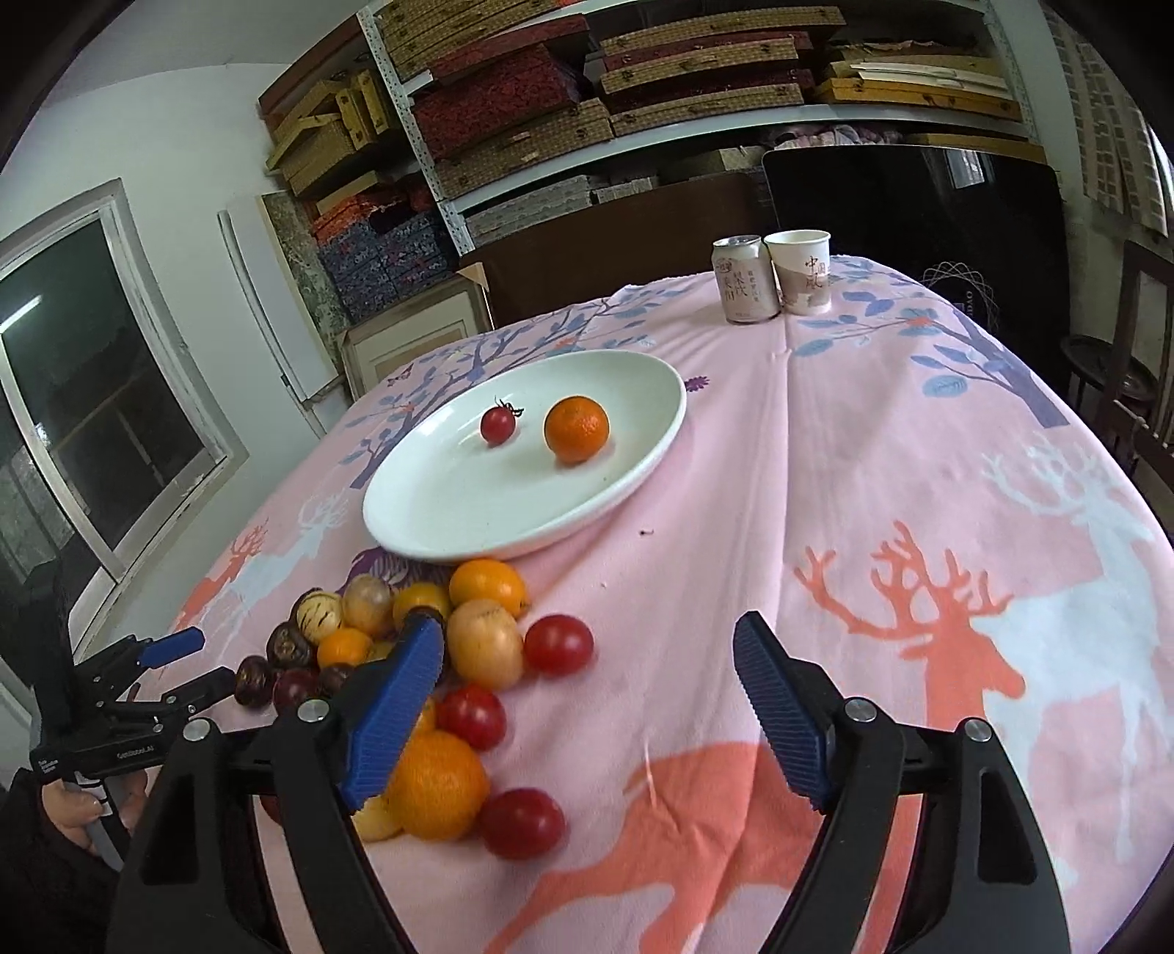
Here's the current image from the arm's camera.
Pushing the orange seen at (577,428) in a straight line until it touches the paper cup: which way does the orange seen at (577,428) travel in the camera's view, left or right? right
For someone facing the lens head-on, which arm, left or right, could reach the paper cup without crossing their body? left
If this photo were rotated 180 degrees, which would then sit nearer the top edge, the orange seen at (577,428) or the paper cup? the orange
